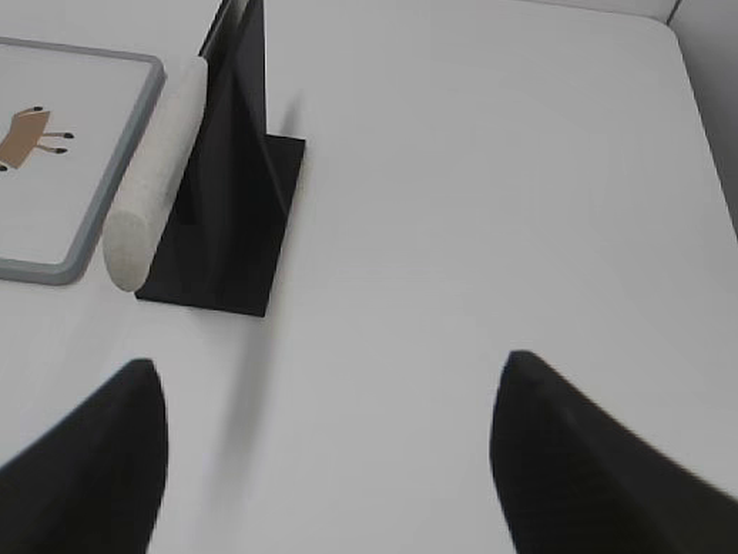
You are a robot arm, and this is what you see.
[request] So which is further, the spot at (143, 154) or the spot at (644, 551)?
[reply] spot at (143, 154)
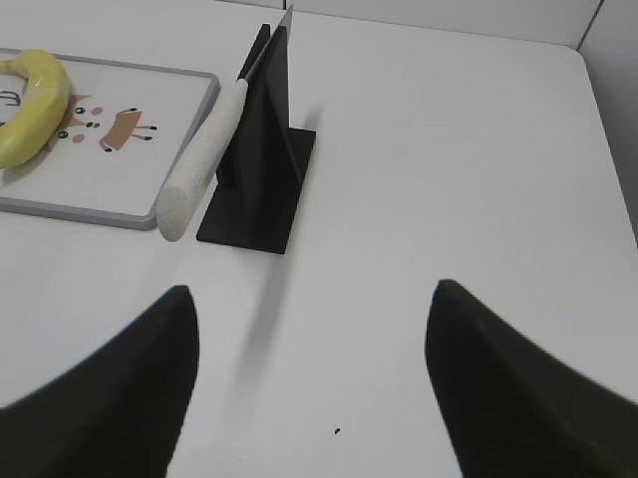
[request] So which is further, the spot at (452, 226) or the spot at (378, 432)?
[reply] spot at (452, 226)
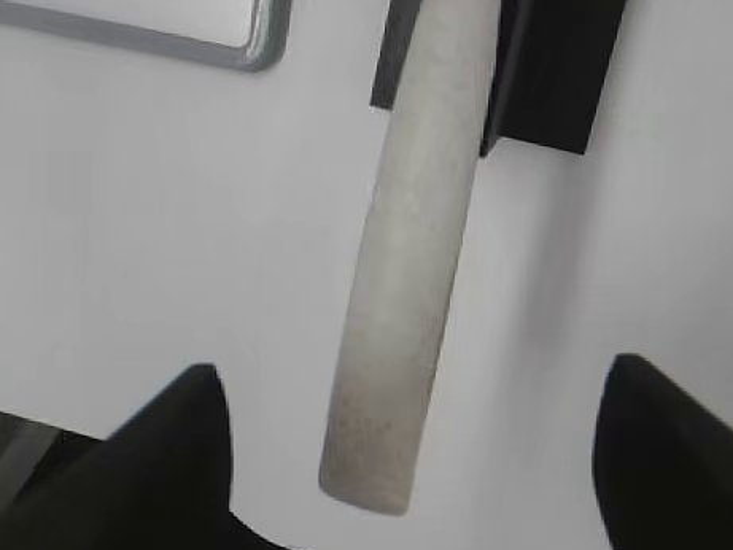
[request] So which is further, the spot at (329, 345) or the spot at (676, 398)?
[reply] spot at (329, 345)
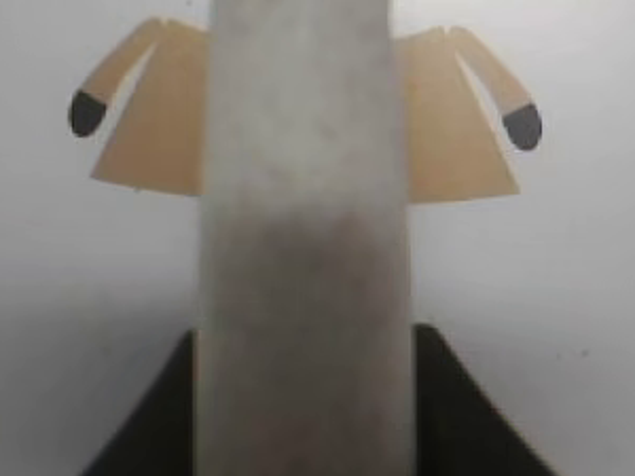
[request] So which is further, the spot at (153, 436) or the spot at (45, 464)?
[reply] spot at (45, 464)
